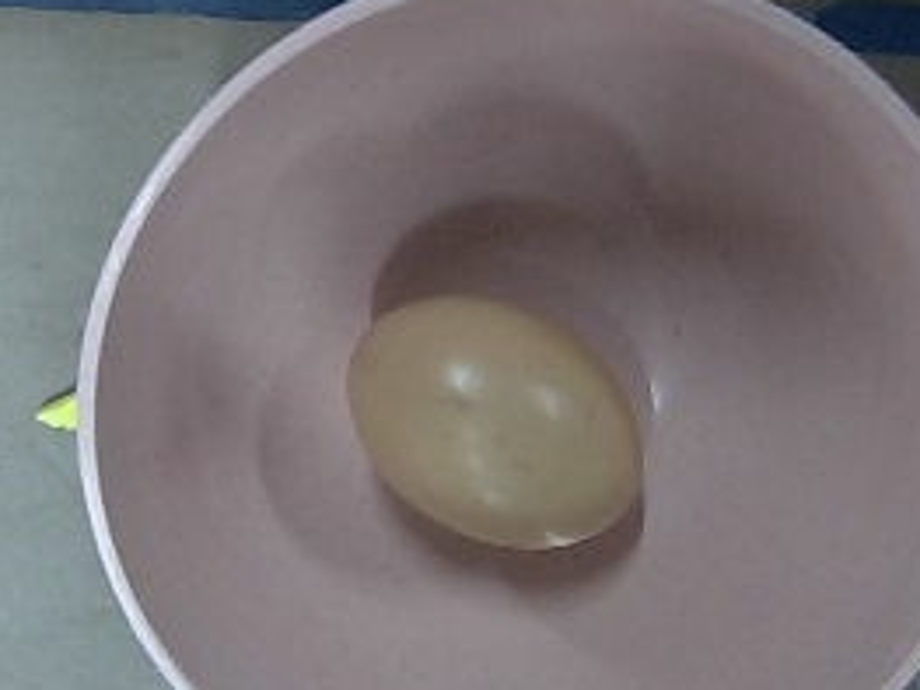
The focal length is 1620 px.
1. If I push the pink bowl @ (x=631, y=152) from its right side, will it move toward the centre or away from the centre of the photo?
toward the centre
2. The pink bowl @ (x=631, y=152) is bigger than the egg @ (x=498, y=425) in real life: true or false?
true
3. If the camera pans left, does the pink bowl @ (x=631, y=152) leave the frame later or earlier than whatever is at the centre right now?
earlier
4. With a close-up lens at one fixed working distance, which of the pink bowl @ (x=631, y=152) or the egg @ (x=498, y=425) would take less scanning to image completely?
the egg
